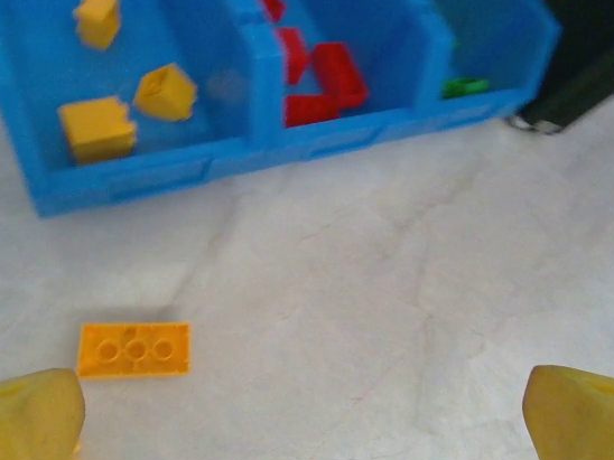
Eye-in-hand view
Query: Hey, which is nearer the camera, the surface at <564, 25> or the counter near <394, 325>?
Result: counter near <394, 325>
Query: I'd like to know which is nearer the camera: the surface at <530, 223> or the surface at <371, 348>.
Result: surface at <371, 348>
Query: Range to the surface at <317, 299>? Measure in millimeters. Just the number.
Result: 343
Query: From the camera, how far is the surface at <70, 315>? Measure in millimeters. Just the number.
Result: 279
